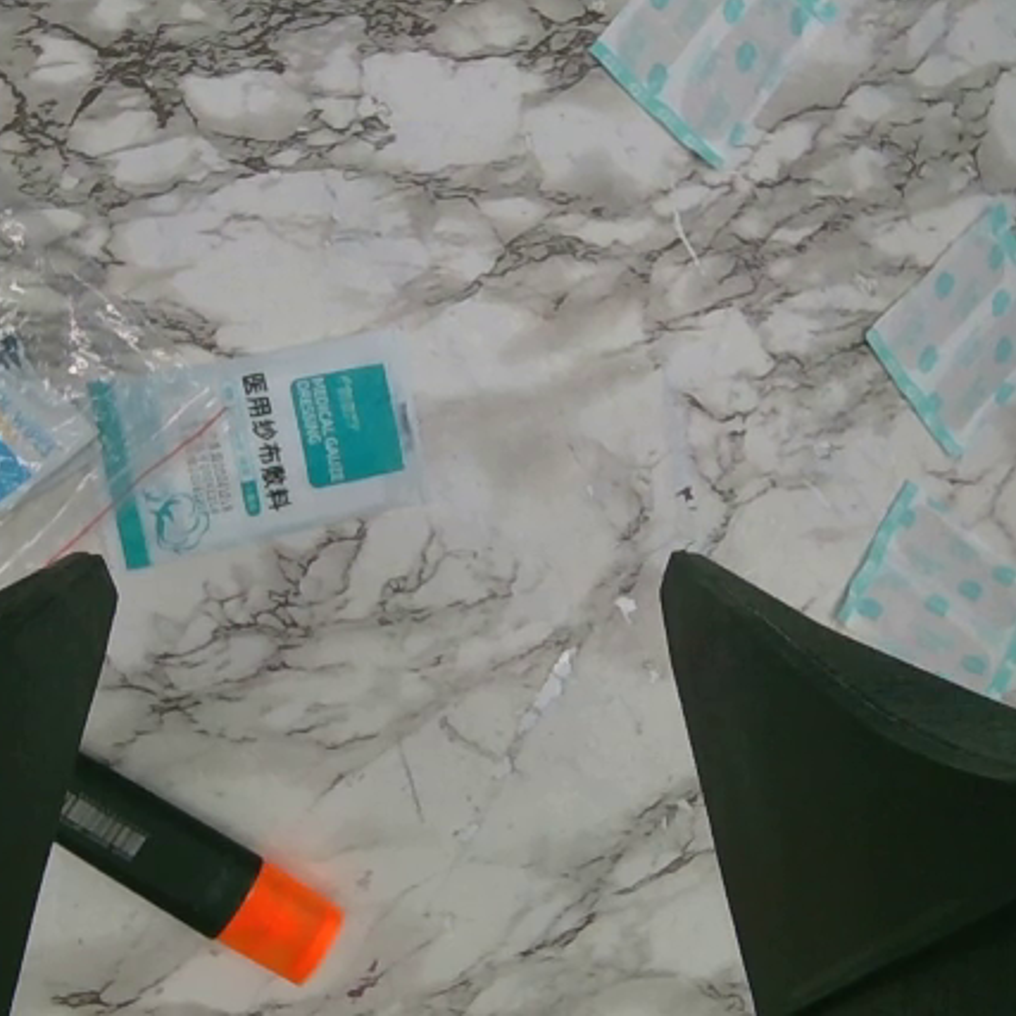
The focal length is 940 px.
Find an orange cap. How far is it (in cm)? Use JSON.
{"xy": [286, 926], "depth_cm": 28.4}
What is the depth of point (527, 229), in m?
0.33
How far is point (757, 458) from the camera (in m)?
0.35
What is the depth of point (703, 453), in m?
0.34
